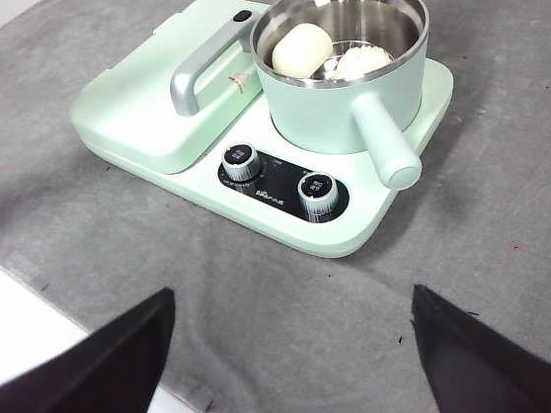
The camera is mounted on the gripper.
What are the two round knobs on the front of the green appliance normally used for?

They are turned to control the appliance's settings, such as its heat.

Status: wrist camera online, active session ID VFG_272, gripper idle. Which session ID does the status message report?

VFG_272

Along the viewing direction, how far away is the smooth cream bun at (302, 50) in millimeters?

About 413 mm.

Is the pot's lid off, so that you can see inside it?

Yes, it's open.

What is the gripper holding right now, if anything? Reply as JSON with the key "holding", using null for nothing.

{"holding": null}

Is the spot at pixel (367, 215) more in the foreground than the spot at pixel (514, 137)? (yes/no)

Yes.

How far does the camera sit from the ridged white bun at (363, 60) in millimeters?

About 390 mm.

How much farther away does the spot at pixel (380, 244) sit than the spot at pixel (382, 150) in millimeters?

About 96 mm.

